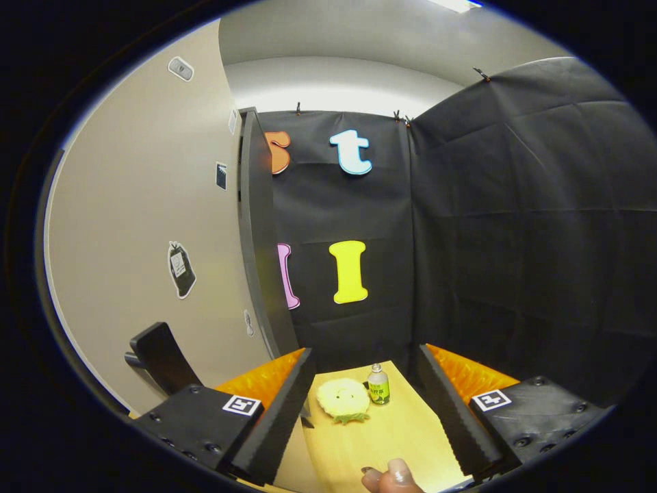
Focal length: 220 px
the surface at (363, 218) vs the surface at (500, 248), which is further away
the surface at (363, 218)

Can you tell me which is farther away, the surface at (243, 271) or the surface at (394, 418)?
the surface at (394, 418)

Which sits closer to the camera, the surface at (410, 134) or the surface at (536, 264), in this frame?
the surface at (536, 264)

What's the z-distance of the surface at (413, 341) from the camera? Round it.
1.05 m

